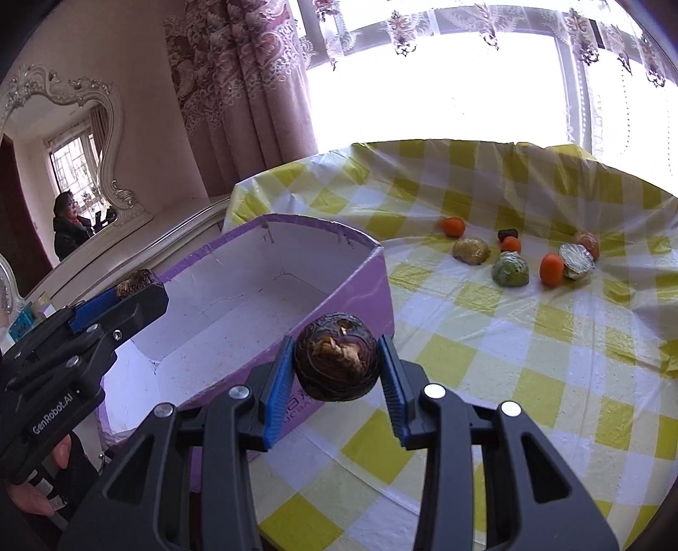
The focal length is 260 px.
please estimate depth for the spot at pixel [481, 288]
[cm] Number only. 32.7
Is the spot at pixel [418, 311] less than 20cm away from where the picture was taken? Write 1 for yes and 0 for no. 0
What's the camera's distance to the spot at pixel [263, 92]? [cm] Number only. 45.9
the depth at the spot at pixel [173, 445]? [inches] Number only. 2.1
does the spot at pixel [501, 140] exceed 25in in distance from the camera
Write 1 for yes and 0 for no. 0
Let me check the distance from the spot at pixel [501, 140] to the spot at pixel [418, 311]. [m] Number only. 0.374
